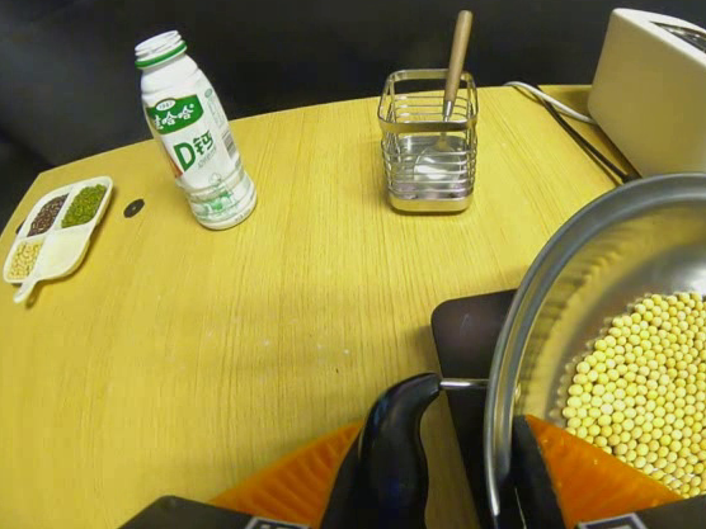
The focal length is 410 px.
Euclidean distance the surface at (699, 188) to the surface at (439, 428) = 21.1 cm
camera depth of the surface at (554, 161) = 36.3 cm
the surface at (439, 428) observed depth = 21.9 cm
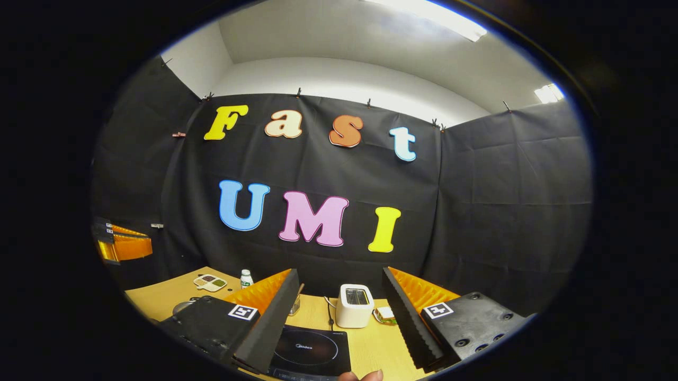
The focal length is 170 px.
Euclidean distance the surface at (396, 227) to the surface at (290, 149) = 88.3 cm
camera depth of the surface at (290, 149) = 103.4 cm
the surface at (245, 89) observed depth = 110.1 cm
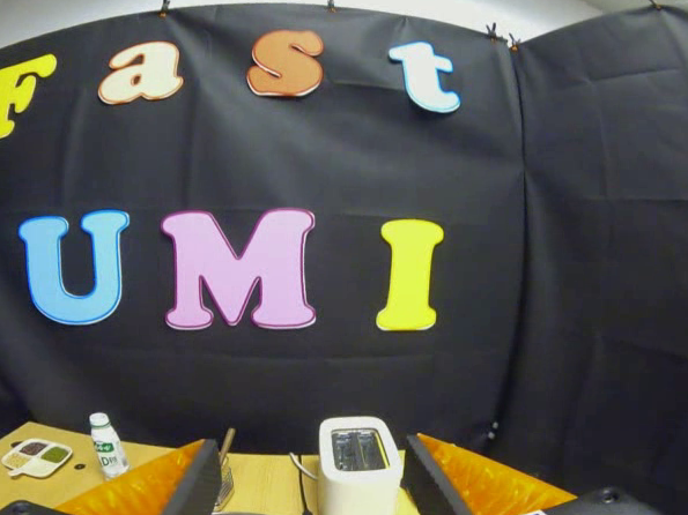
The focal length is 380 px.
Euclidean distance the surface at (607, 366) to the surface at (448, 59) = 113.1 cm
camera depth of the surface at (308, 344) = 90.9 cm
the surface at (607, 366) observed depth = 73.3 cm
